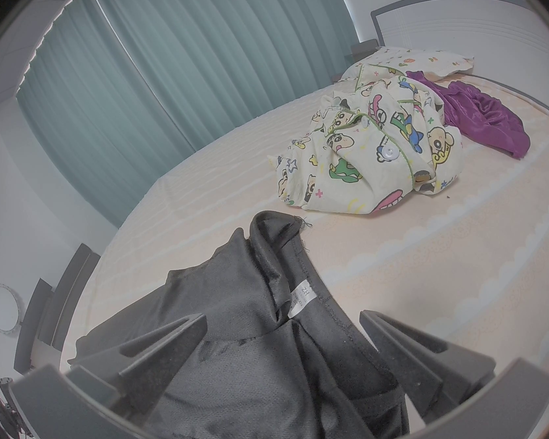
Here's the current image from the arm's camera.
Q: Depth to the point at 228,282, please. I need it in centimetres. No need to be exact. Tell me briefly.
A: The point at 228,282 has a depth from the camera of 15 cm.
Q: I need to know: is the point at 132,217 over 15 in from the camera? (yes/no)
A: Yes
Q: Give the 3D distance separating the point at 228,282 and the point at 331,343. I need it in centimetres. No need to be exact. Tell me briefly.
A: Straight-line distance, the point at 228,282 to the point at 331,343: 10 cm.
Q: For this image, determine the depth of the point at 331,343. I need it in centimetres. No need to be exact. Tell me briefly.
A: Measured from the camera, the point at 331,343 is 10 cm away.
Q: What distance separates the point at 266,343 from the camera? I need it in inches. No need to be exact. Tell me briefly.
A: Relative to the camera, the point at 266,343 sits at a depth of 4 in.
